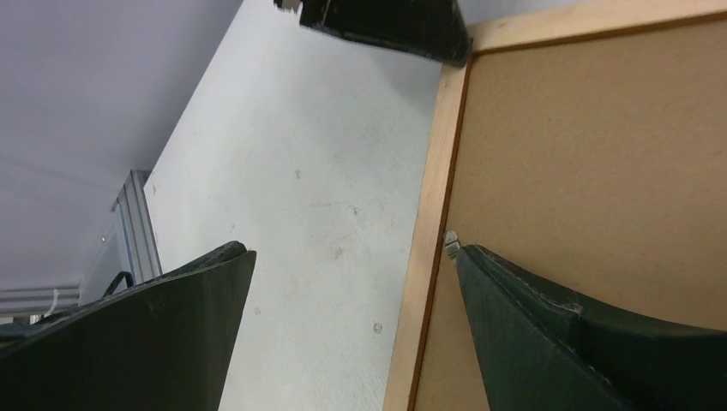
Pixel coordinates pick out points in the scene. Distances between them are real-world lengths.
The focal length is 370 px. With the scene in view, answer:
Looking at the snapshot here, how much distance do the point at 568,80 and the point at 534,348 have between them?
0.13 m

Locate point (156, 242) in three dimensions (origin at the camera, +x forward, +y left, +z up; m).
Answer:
(0.465, 0.257, -0.047)

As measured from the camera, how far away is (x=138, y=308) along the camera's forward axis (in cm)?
7.9

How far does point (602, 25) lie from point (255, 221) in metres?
0.28

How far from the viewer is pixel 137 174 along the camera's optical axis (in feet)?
1.75

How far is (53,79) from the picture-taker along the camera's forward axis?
1.327 feet

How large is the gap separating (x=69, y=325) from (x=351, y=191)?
20.4 centimetres

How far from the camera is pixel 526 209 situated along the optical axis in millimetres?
171

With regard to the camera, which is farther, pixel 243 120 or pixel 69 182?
pixel 69 182

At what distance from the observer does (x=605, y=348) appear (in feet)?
0.20

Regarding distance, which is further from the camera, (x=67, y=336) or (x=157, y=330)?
(x=157, y=330)

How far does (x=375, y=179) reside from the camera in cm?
24.7

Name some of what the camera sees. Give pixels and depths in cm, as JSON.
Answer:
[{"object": "backing", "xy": [600, 154], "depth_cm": 15.5}, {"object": "raised aluminium rail", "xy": [137, 231], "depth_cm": 49.7}]

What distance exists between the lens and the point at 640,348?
5.4 centimetres

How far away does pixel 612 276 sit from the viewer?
0.15m

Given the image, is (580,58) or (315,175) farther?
(315,175)

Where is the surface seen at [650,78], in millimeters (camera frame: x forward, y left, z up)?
(147, -116, 51)

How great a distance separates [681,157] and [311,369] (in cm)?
24.1
